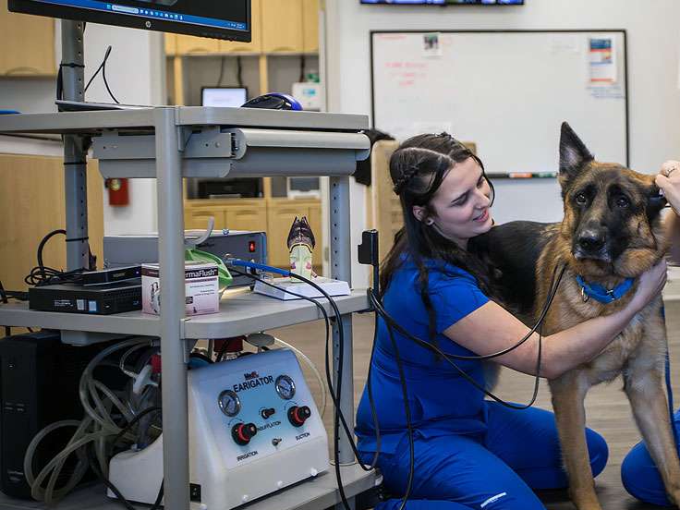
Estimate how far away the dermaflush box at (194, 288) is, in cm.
139.4
